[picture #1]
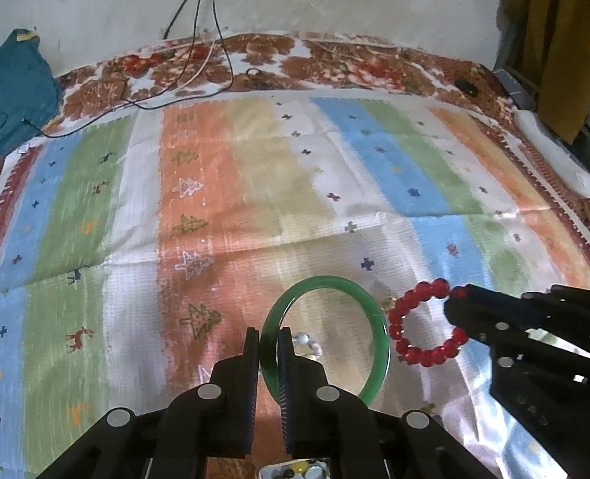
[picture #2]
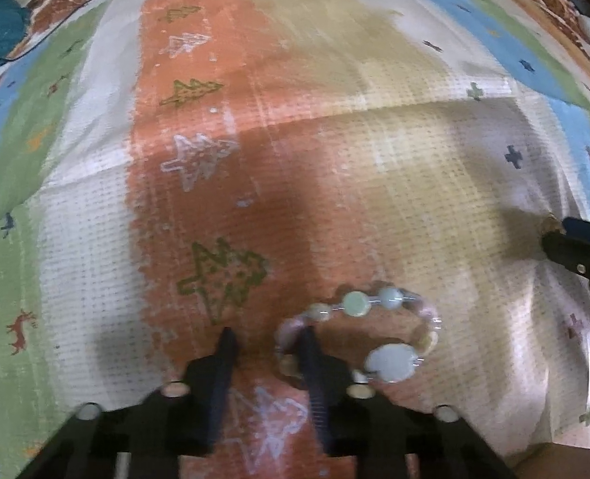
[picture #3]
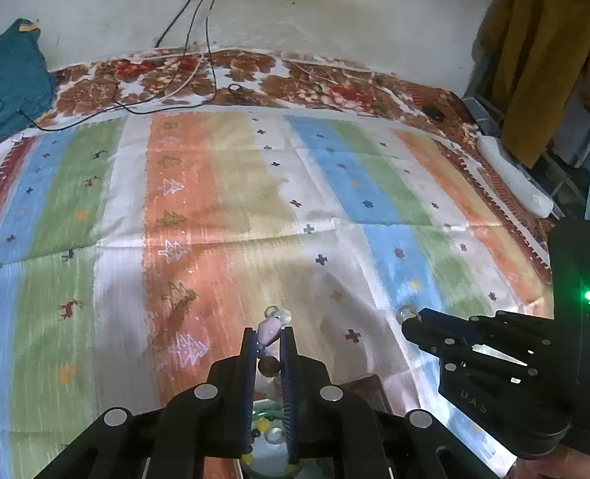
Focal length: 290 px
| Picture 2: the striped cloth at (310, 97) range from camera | 15.7 cm. |
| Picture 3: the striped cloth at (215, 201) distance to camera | 42.5 cm. |
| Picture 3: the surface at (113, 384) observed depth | 21.7 cm. |
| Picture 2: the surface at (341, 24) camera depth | 19.0 cm. |
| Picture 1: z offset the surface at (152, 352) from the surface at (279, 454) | 3.7 cm. |
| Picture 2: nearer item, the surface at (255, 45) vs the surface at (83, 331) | The surface at (83, 331). |
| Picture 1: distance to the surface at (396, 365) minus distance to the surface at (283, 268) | -6.0 cm. |
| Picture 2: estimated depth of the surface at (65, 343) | 10.7 cm. |
